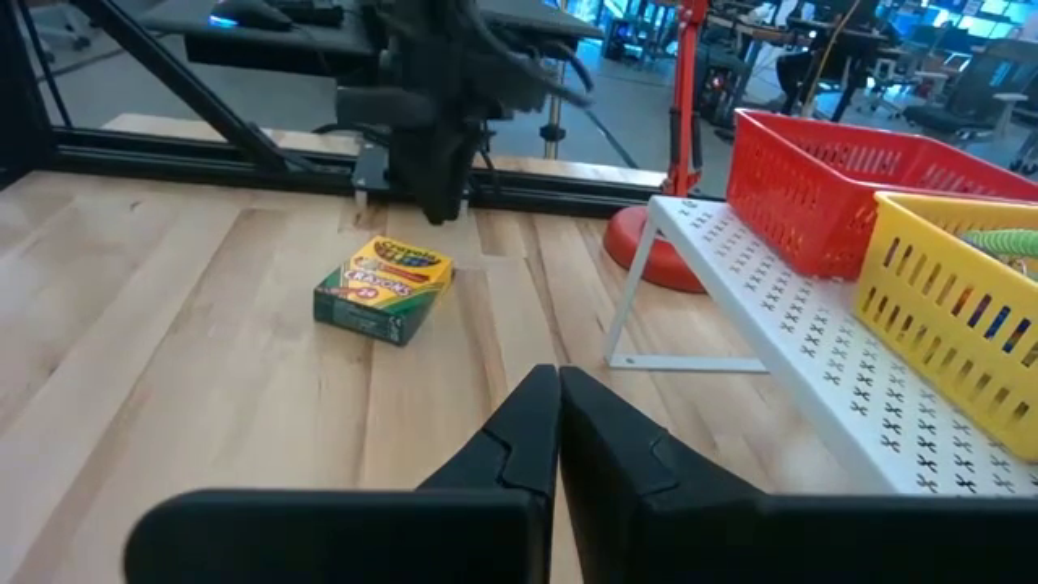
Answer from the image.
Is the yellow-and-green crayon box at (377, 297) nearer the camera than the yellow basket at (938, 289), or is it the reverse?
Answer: yellow basket
